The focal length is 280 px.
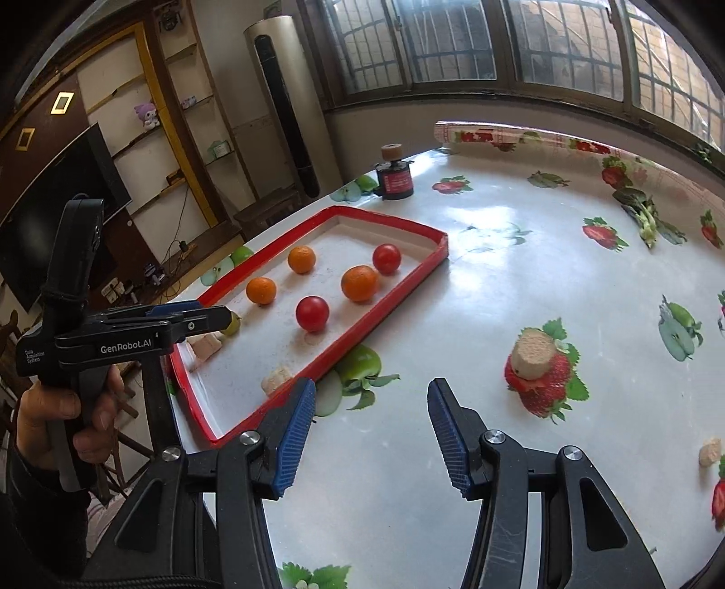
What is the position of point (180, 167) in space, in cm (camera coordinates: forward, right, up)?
(142.5, -133.1, 101.3)

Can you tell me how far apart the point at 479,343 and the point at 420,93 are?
5.616 ft

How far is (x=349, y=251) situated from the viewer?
13.71 inches

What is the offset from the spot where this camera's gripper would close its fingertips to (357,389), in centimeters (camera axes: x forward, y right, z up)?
(8.5, -1.1, -2.4)

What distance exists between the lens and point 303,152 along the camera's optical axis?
1.698 metres

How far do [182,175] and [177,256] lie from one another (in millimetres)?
598

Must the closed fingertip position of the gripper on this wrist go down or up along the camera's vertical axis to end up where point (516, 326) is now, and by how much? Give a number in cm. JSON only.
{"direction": "up", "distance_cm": 2.4}

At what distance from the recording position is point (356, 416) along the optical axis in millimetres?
198

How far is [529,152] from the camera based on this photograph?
1.473 feet

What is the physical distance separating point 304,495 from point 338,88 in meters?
2.354

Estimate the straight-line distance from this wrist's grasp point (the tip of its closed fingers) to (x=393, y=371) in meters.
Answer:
0.092

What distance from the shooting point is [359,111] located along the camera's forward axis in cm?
158.4

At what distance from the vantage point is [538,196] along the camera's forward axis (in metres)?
0.368

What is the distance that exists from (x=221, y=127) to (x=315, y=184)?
0.863m

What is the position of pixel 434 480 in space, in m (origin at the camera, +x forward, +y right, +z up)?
(0.153, 0.042, -0.108)

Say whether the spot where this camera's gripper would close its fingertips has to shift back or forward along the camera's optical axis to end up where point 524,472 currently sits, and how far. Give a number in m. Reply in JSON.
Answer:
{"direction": "back", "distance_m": 0.071}

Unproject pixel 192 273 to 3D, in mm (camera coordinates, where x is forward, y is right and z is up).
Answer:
(1511, -1129, 248)

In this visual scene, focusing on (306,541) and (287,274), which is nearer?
(306,541)

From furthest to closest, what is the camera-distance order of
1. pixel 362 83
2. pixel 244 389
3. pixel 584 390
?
1. pixel 362 83
2. pixel 244 389
3. pixel 584 390

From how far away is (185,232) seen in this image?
1702 millimetres

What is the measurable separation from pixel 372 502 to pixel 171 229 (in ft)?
7.218

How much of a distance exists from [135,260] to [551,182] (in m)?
2.286

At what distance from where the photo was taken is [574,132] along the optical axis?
0.781 m

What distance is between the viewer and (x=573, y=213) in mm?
321

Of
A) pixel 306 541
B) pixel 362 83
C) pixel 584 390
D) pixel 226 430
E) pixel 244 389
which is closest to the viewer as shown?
pixel 306 541

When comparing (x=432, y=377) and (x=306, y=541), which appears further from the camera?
(x=432, y=377)

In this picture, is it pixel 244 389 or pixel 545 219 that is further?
pixel 545 219
